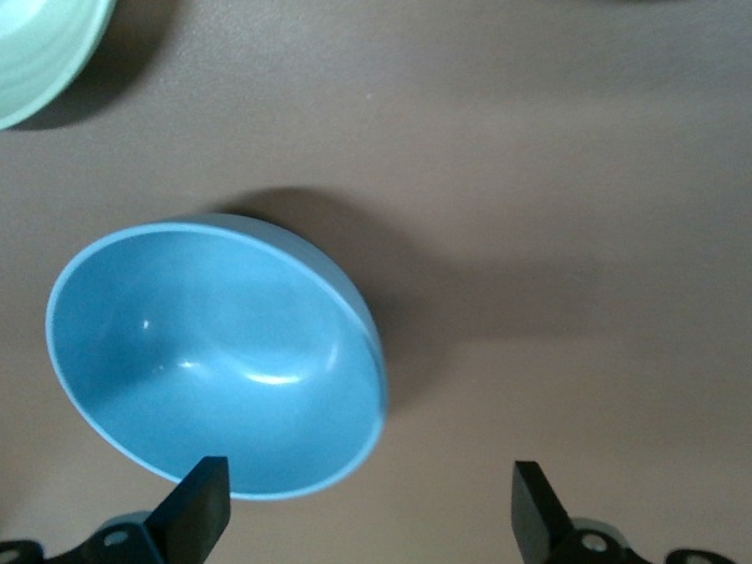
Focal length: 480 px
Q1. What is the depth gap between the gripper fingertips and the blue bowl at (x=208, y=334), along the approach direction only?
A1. 7.6 centimetres from the fingertips.

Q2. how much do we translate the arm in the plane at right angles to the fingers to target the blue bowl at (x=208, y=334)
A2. Move 8.5 centimetres left and 4.0 centimetres up.

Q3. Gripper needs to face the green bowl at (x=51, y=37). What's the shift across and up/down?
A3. The move is 11.6 centimetres left and 15.7 centimetres up.

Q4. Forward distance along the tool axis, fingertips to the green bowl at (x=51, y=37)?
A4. 2.2 centimetres.

